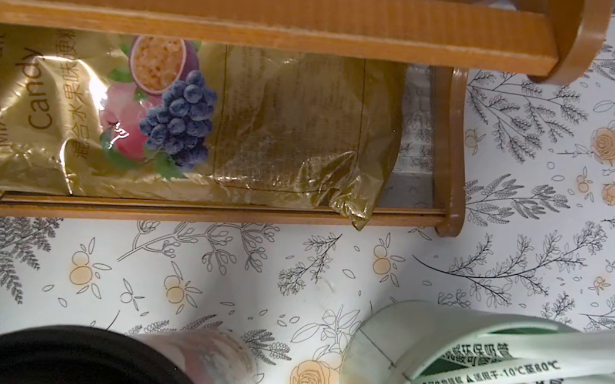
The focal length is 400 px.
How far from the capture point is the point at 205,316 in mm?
271

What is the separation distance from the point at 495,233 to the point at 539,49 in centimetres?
17.5

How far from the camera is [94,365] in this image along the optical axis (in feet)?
0.340

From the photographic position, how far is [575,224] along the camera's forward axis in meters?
0.281

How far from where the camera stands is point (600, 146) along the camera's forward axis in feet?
0.965

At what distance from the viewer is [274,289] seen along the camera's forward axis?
274 mm

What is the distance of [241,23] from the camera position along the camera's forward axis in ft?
0.449

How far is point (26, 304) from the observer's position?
0.275m

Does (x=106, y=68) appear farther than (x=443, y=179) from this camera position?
No

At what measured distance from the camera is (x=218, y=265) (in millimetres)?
278

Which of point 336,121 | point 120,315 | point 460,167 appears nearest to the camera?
point 336,121

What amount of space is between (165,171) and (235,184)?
39 mm

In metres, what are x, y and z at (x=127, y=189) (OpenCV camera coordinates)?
(-0.100, 0.001, 0.250)

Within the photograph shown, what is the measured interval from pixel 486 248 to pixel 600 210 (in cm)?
10.5

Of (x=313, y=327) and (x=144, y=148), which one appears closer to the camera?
(x=144, y=148)

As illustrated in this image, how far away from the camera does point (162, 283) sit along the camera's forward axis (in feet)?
0.905

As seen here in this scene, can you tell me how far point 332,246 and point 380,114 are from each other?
9.4cm

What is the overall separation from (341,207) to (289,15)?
0.124m

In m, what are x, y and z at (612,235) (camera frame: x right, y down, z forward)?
(0.246, 0.031, 0.279)

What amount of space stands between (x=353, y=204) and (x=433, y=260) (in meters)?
0.085

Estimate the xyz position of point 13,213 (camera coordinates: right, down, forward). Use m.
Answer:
(-0.167, 0.014, 0.265)

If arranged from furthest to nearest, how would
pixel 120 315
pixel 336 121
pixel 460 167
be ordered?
pixel 120 315 → pixel 460 167 → pixel 336 121

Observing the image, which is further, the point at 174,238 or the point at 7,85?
the point at 174,238
